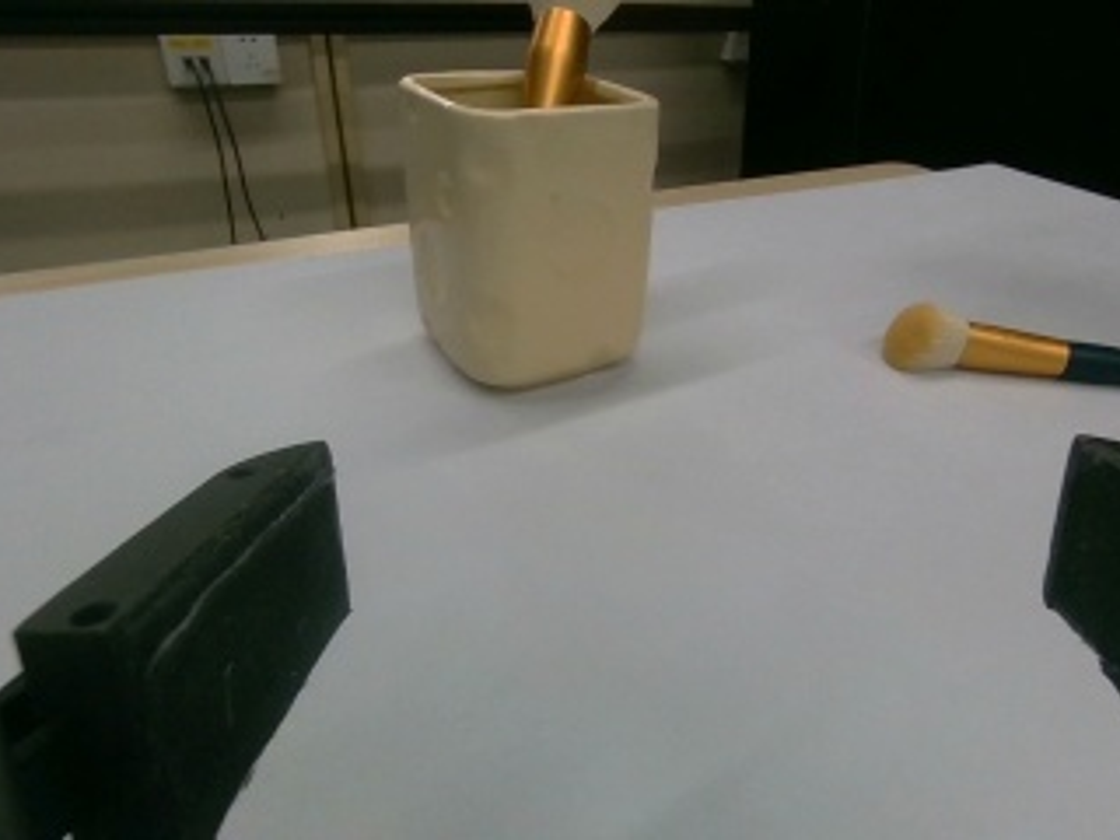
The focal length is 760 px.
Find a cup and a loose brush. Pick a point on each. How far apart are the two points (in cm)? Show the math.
Cup: pixel (533, 229), depth ≈ 27.1 cm
Loose brush: pixel (1072, 362), depth ≈ 33.5 cm
Difference in the image plane ≈ 23.5 cm
Depth difference = 33.5 − 27.1 = 6.4 cm
Distance = √(difference in the image plane² + depth difference²) = √(23.5² + 6.4²) = 24.4 cm
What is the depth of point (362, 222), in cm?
151.8
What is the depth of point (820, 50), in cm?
140.6
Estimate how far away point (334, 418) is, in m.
0.287
